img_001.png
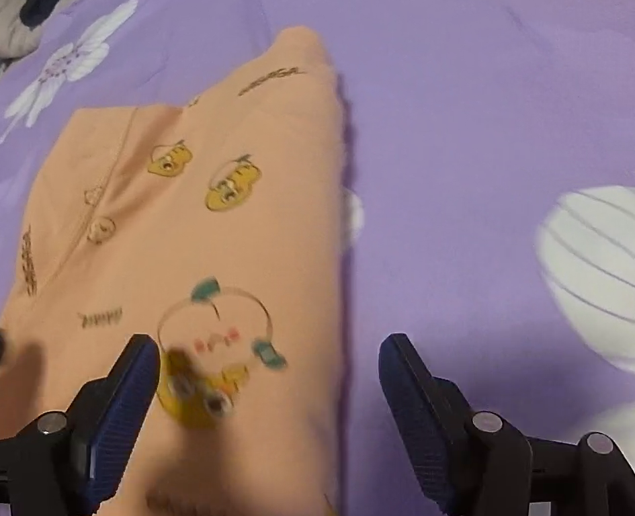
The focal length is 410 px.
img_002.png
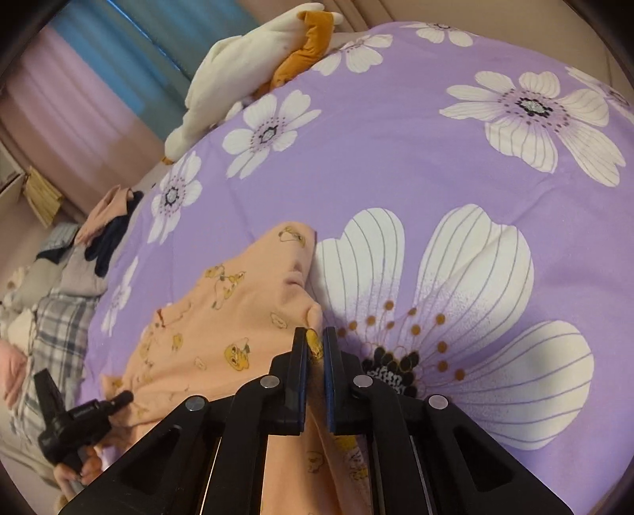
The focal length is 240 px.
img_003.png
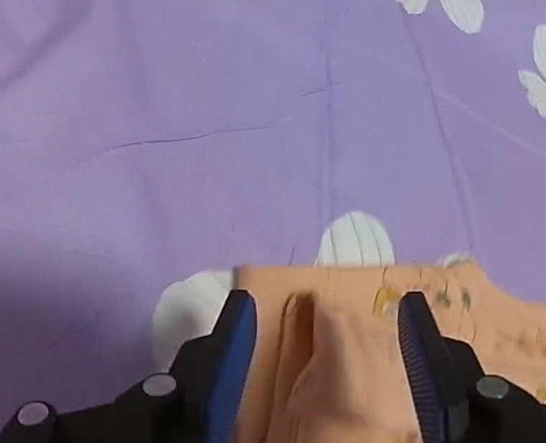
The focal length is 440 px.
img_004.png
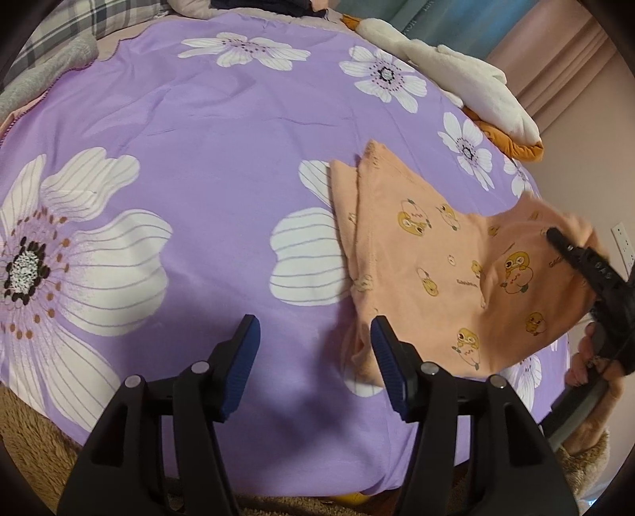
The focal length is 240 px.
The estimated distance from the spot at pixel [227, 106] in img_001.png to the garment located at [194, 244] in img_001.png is 3.0 inches.
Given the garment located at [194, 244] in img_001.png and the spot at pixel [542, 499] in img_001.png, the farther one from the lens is the garment located at [194, 244] in img_001.png.
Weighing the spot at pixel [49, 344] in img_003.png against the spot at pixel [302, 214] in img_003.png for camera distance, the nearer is the spot at pixel [49, 344] in img_003.png.
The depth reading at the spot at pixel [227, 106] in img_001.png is 7.1 inches.
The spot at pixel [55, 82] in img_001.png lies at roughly 16.6 inches from the camera.
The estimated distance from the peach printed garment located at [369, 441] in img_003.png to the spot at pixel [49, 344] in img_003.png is 5.1 inches.
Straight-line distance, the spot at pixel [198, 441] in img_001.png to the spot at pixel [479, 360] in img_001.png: 3.6 inches.
